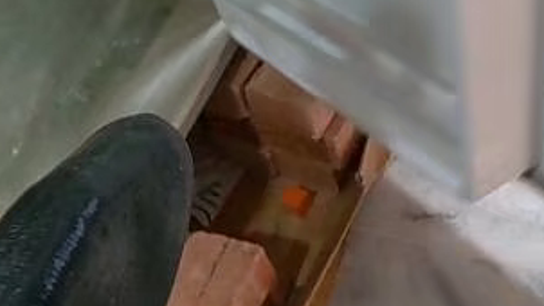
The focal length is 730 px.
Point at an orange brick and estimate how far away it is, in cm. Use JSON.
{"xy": [283, 107], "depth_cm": 89.1}
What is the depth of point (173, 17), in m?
0.90
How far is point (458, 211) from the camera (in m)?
0.97
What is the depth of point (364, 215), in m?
0.99
